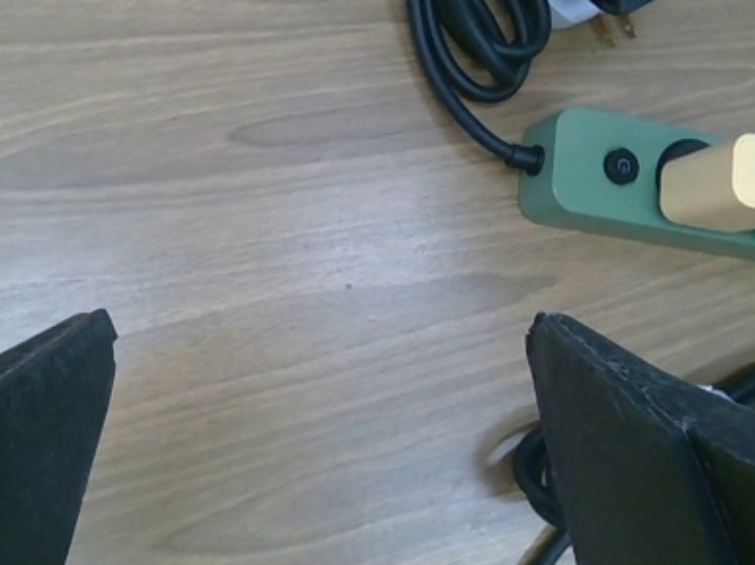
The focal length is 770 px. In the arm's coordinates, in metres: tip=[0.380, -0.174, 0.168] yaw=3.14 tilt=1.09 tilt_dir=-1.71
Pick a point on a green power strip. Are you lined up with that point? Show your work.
Green power strip: pixel (574, 194)
Going straight down, the gripper lands at: (239, 357)
Error right in the image ~ 0.129 m
Error up in the image ~ 0.063 m
Image right, in the arm's axes = (cos(yaw), sin(yaw)) = (cos(3.14), sin(3.14)) = (-1.000, 0.002)
Image up, in the arm's axes = (-sin(yaw), cos(yaw)) = (-0.002, -1.000)
Move = error right * image right + error up * image up = 0.129 * (-1.000, 0.002) + 0.063 * (-0.002, -1.000) = (-0.129, -0.063) m
Goal = tip + move = (0.380, -0.174) + (-0.129, -0.063) = (0.251, -0.237) m
Length of the move = sqrt((-0.129)**2 + (-0.063)**2) = 0.144 m
Lined up (within 0.02 m)? 0.144 >= 0.02, so no
